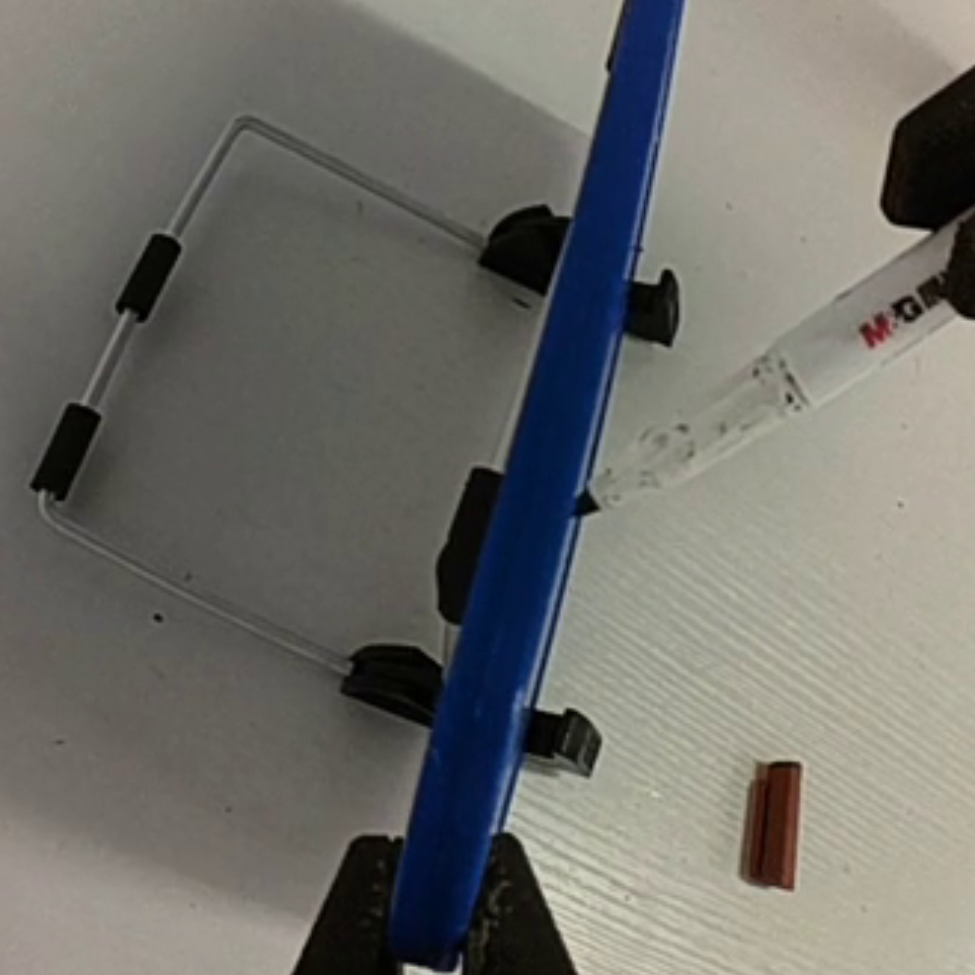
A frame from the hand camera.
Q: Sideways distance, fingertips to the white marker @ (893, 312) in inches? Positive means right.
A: 2.1
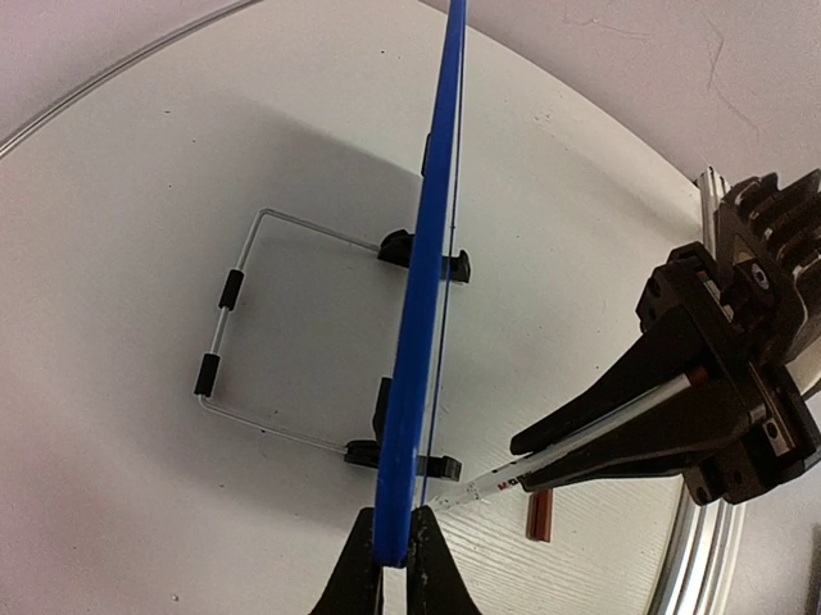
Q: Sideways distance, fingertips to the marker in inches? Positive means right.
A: 1.5
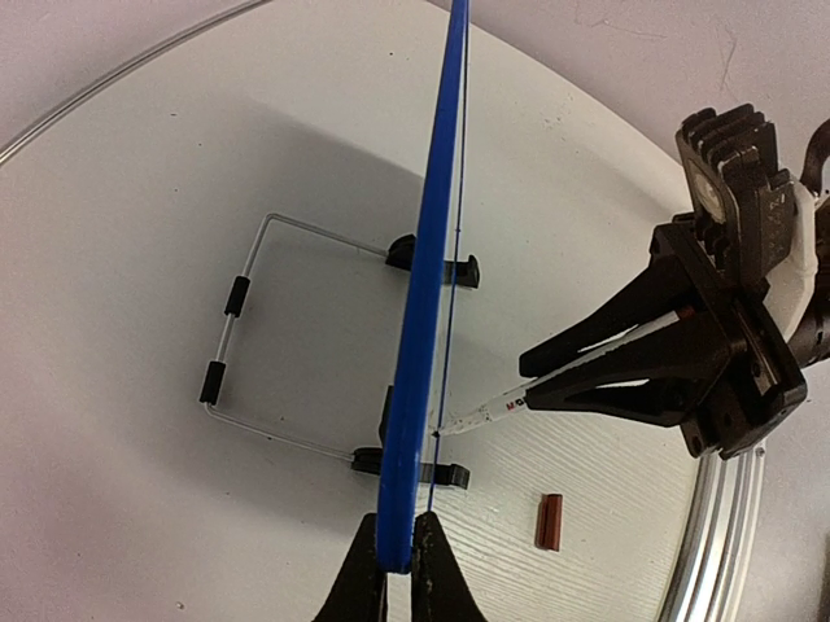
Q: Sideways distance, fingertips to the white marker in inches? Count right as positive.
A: 1.8
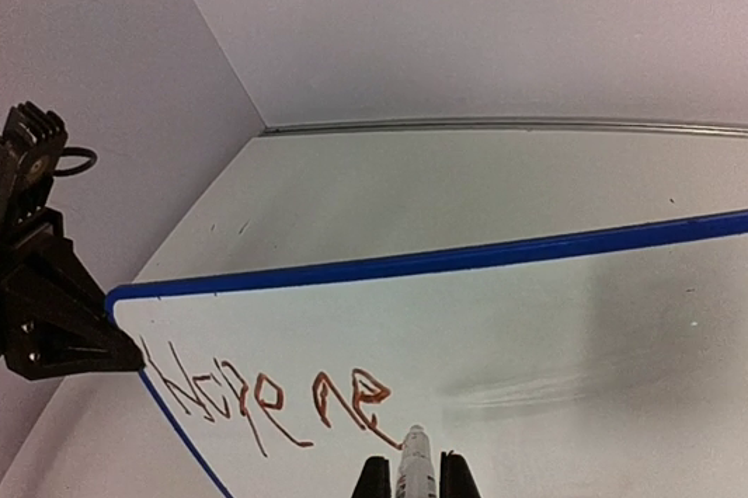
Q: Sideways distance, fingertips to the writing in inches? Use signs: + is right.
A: -3.9
